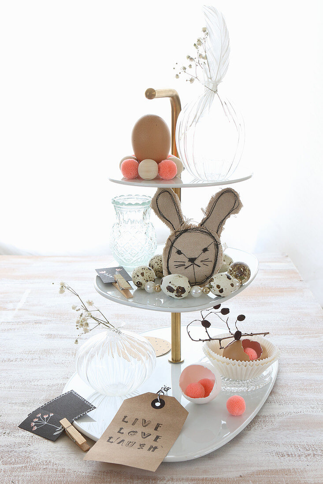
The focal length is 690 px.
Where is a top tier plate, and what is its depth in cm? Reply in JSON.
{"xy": [180, 181], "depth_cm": 75.2}
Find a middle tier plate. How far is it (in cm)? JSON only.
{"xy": [171, 302], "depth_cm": 75.2}
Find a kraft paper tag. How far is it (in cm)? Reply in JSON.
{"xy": [140, 432], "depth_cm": 74.9}
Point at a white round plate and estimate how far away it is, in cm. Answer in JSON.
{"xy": [198, 419], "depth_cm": 77.8}
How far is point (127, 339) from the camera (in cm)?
80.6
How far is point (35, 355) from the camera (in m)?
0.923
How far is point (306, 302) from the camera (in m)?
1.075
